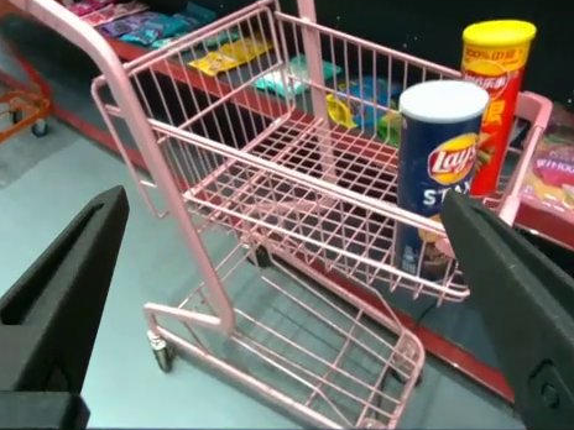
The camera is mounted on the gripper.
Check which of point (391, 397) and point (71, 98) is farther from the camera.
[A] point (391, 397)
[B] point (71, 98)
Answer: [B]
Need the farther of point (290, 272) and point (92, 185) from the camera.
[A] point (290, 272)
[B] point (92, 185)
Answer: [B]
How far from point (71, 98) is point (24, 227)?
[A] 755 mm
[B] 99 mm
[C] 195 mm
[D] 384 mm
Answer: [A]
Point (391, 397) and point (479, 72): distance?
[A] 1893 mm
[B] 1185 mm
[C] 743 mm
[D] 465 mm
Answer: [C]
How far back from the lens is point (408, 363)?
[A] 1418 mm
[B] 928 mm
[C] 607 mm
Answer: [B]
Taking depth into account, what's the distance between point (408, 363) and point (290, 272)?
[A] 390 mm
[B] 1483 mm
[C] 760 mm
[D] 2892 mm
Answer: [A]
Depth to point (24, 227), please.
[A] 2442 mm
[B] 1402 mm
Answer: [B]
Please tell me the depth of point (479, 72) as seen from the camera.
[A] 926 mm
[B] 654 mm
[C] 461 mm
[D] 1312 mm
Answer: [C]
